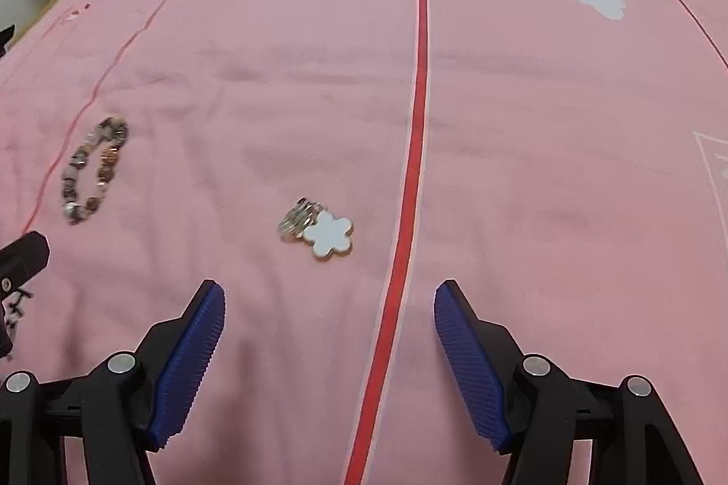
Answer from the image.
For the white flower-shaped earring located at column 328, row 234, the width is 2 cm.
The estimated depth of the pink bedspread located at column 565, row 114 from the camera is 16 cm.
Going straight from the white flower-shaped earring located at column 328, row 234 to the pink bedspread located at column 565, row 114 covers 13 cm.
